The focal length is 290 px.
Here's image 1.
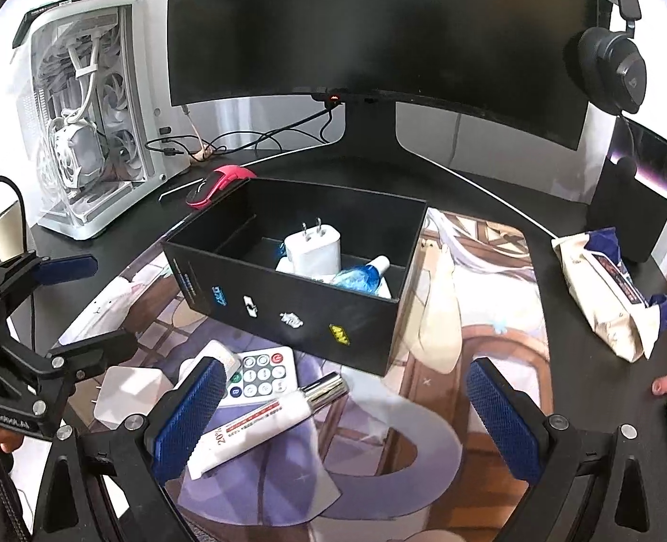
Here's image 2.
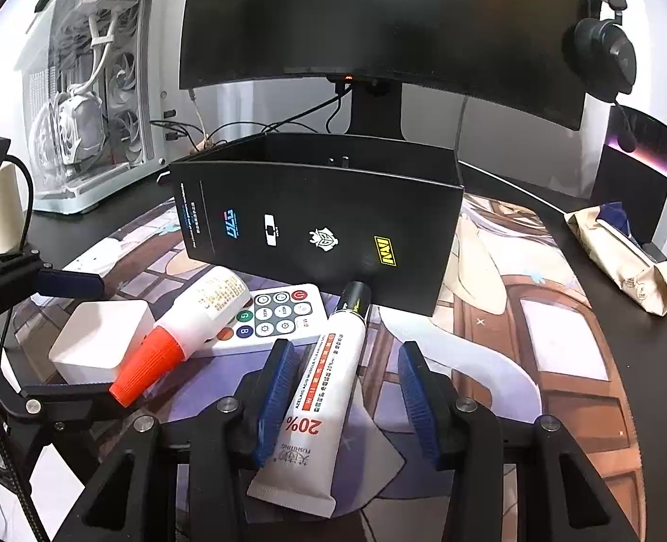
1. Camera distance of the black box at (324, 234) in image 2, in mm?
Roughly 146 mm.
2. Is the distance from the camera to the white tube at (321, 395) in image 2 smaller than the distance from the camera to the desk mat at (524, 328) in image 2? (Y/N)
Y.
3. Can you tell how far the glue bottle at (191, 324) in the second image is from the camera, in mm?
It's 112 mm away.
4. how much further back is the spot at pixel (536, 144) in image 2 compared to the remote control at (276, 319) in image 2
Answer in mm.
277 mm.
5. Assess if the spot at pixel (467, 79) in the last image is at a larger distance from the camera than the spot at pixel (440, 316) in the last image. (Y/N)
Y.
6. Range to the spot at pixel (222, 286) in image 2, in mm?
Depth: 131 mm.
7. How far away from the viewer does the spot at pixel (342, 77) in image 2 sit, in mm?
Roughly 312 mm.
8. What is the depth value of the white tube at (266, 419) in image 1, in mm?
It's 145 mm away.
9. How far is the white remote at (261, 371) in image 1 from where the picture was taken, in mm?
Somewhere near 181 mm.
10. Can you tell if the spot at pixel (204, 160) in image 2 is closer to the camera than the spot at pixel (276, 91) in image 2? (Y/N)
Y.
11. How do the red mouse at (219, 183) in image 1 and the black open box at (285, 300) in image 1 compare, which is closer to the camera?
I'd say the black open box.
